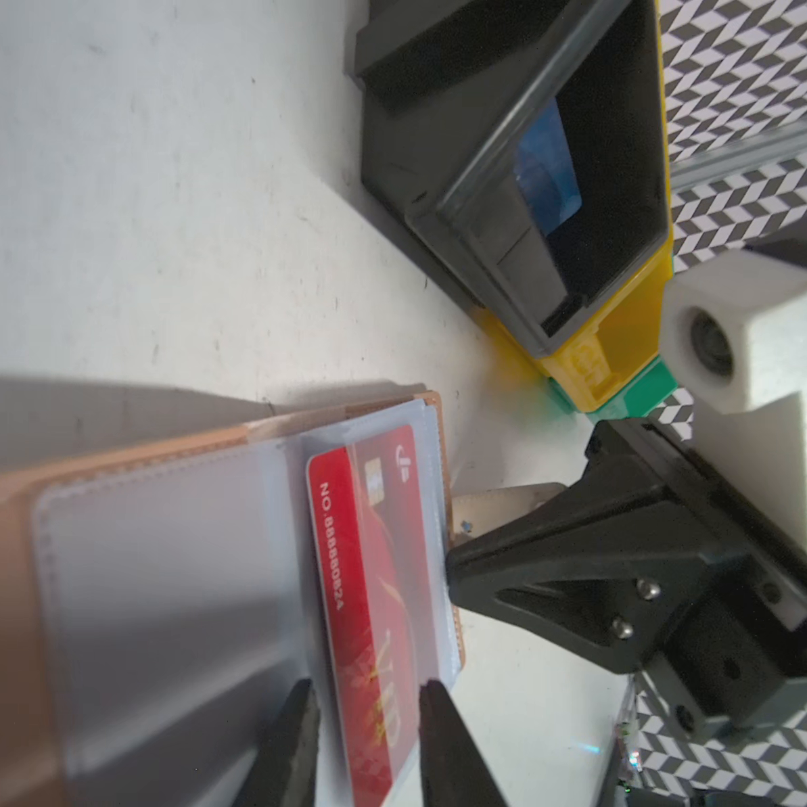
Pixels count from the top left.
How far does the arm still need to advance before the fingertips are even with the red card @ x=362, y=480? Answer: Something like 3.9 centimetres.
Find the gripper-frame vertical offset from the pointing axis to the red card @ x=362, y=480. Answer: Go 2.3 centimetres up.
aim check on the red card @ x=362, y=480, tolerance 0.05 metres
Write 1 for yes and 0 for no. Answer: 1
